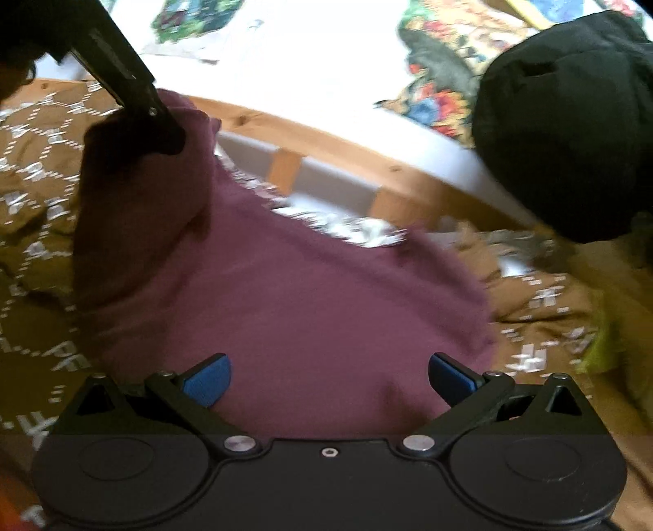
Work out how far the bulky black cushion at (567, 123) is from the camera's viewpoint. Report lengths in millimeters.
193
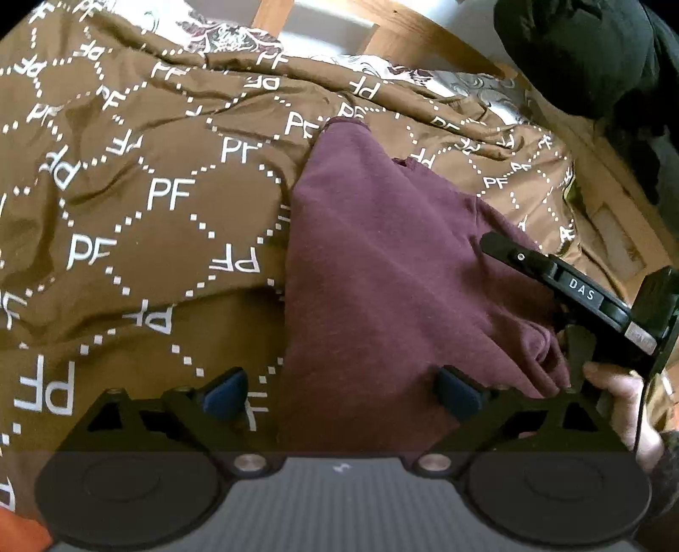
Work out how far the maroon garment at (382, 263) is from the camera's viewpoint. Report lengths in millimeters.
176
